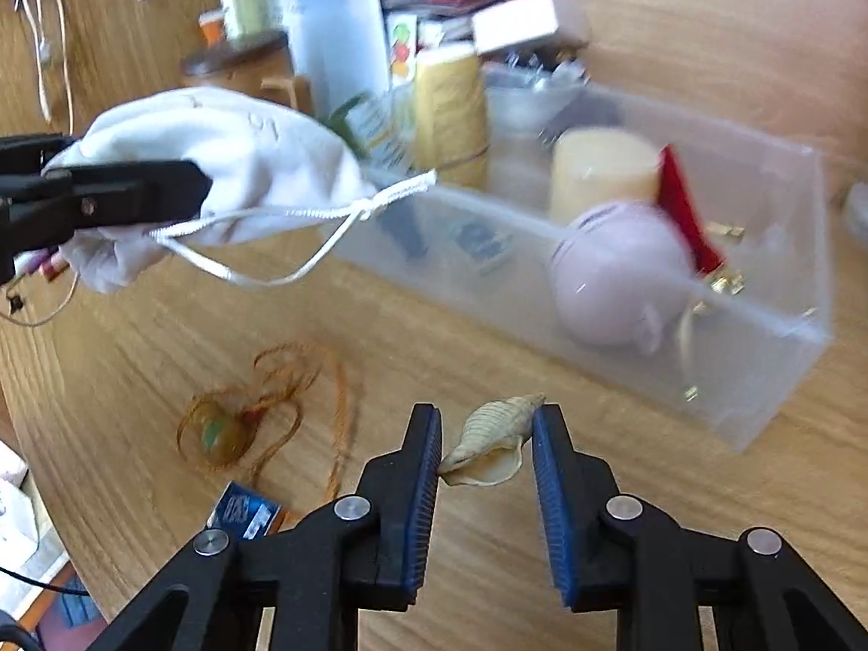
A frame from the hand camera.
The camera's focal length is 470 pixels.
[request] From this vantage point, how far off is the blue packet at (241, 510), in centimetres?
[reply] 15.1 cm
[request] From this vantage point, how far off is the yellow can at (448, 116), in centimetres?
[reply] 23.6 cm
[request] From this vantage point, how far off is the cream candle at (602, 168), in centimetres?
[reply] 20.0 cm
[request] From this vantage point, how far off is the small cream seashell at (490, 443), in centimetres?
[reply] 11.0 cm
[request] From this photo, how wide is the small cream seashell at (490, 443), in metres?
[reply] 0.017 m
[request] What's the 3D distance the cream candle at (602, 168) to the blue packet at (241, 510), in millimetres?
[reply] 211 mm
